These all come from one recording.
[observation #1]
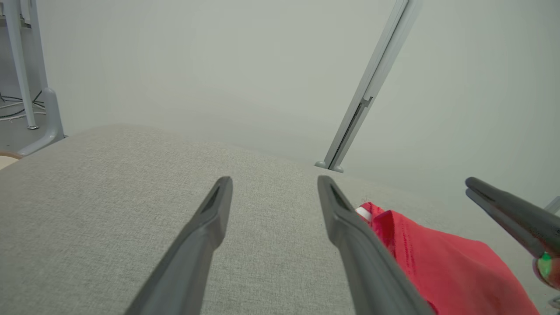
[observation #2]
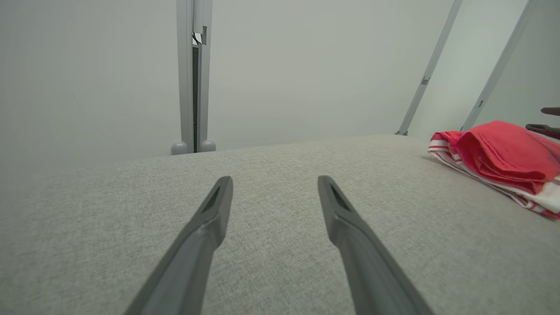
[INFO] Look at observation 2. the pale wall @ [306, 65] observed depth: 24 in
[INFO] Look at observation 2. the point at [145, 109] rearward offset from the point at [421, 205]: 9 in
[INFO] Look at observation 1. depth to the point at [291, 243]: 9 in
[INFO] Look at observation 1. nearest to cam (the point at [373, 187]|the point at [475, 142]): The point at [373, 187]
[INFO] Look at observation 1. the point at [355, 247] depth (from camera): 3 in
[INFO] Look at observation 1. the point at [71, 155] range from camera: 11 in
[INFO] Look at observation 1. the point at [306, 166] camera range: 17 in
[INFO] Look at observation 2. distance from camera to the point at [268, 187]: 8 in
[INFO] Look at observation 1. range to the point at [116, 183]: 10 in
